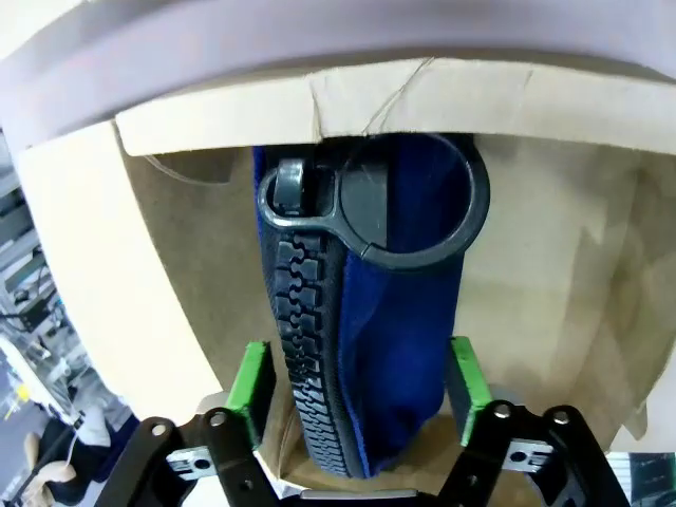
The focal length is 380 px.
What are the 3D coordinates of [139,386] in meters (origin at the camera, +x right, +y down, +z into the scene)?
(-0.140, 0.088, 0.237)

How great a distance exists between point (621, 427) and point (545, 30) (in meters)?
0.165

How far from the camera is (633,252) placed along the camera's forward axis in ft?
0.437

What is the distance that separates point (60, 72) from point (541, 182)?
0.323 m

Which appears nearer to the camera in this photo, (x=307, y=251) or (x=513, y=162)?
(x=307, y=251)

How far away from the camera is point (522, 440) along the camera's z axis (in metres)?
0.087

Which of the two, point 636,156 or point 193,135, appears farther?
point 636,156

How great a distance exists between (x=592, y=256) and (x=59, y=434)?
252.1 cm

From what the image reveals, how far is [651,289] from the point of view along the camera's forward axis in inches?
4.29

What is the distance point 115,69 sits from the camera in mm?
194

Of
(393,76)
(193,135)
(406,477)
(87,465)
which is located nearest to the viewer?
(393,76)

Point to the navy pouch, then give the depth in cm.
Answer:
(359,316), 11.9 cm

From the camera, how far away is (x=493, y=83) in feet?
0.218

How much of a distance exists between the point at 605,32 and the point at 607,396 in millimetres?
160

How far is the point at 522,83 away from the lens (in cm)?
6.4

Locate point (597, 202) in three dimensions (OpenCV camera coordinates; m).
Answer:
(0.118, -0.027, 0.146)

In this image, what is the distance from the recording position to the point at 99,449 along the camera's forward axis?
1.858 m

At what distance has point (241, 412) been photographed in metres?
0.108
